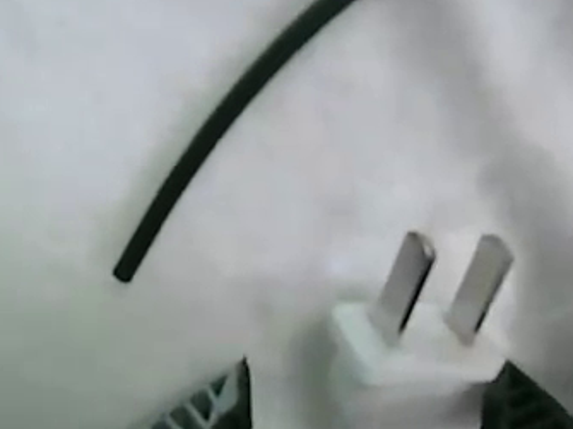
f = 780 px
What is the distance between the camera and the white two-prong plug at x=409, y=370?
11.4 cm.

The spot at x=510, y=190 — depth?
11.2 cm.

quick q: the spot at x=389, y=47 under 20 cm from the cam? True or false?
True.

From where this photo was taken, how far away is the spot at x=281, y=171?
11.3 cm.

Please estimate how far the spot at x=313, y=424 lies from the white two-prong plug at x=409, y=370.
2.3 cm.

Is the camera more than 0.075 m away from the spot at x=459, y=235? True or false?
True.

